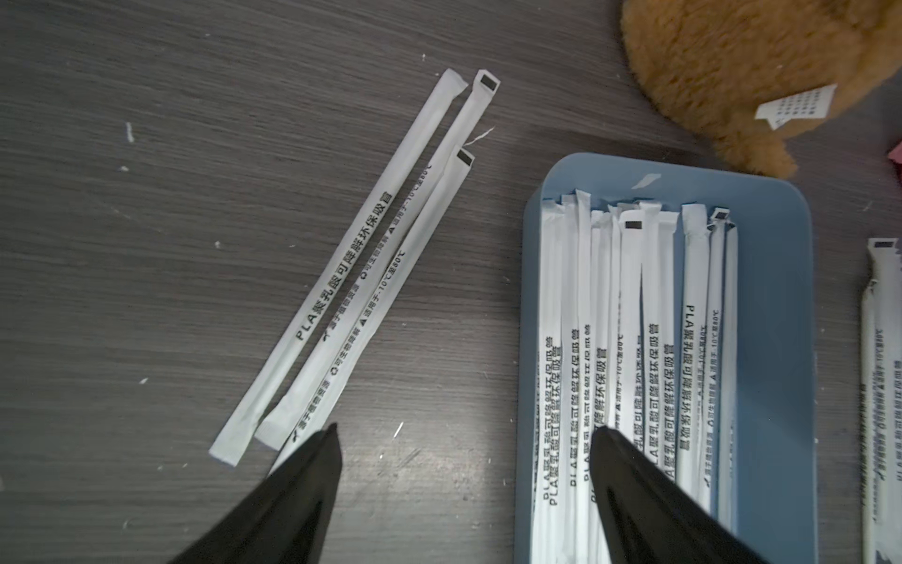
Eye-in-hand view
how much do we shift the wrist sideways to center the fingers on the blue-grey storage box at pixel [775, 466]
Reply in plain English. Answer: Should be 20.6cm to the right.
How far into the scene is the blue-grey storage box, counting from the camera? Reply in plain English. Answer: Depth: 20.4cm.
Gripper vs the blue-grey storage box in the camera picture: move up or move down to point straight at it? Reply in plain English. Answer: Move the hand down.
